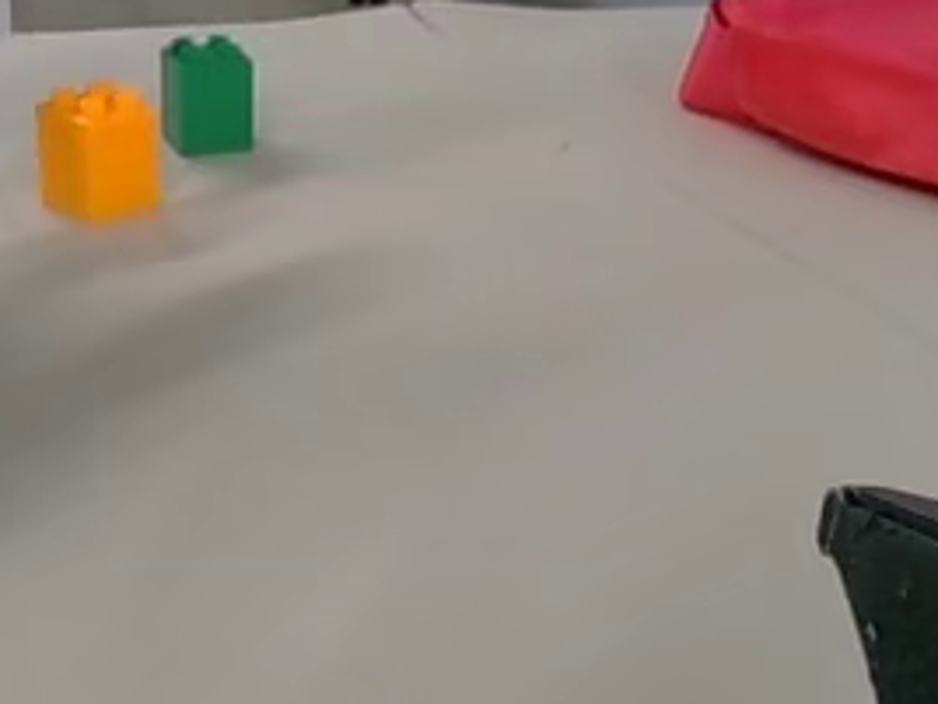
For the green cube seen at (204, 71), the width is 3.5cm.
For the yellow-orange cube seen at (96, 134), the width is 4.1cm.
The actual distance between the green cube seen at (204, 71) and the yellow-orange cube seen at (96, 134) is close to 9.1cm.
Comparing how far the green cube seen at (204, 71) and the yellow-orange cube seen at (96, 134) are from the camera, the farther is the green cube.
